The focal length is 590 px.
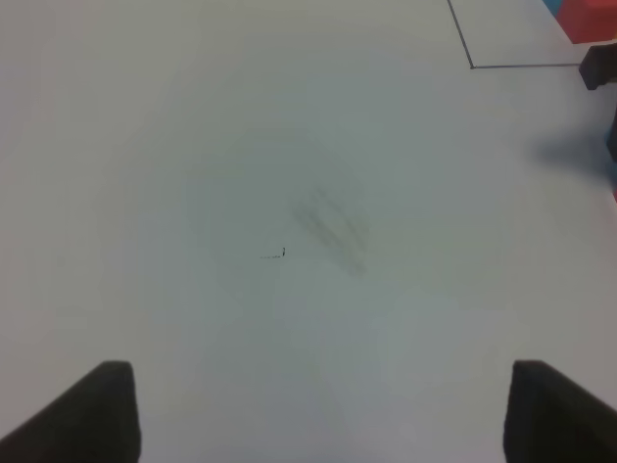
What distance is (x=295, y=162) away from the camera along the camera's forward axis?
0.446m

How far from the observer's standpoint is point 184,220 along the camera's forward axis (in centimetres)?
41.4

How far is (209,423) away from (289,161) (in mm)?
200

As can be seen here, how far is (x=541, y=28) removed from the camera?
54.2cm

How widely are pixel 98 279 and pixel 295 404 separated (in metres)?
0.151

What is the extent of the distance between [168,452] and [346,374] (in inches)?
4.25

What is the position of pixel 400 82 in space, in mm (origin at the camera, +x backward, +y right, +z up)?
(-498, 76, 124)

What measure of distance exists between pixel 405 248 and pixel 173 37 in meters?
0.284

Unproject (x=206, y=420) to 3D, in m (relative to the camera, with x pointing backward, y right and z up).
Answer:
(-0.336, -0.057, -0.106)

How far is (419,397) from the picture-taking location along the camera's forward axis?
347mm

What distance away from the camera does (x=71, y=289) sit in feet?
1.254

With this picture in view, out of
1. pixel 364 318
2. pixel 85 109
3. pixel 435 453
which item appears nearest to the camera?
pixel 435 453

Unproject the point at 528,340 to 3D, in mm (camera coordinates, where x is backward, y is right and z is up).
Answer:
(-370, 135, -67)

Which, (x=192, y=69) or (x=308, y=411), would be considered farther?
(x=192, y=69)

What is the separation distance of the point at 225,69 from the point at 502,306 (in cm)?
29.3

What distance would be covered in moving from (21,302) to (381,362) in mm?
227

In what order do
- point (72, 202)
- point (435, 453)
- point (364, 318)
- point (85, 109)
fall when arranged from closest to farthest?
point (435, 453)
point (364, 318)
point (72, 202)
point (85, 109)

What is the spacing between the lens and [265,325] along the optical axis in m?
0.370

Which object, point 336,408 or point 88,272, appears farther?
point 88,272

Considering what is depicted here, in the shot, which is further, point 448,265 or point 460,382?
point 448,265

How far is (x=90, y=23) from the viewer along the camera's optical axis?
1.748 feet

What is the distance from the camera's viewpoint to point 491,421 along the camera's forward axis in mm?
341

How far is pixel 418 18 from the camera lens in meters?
0.547
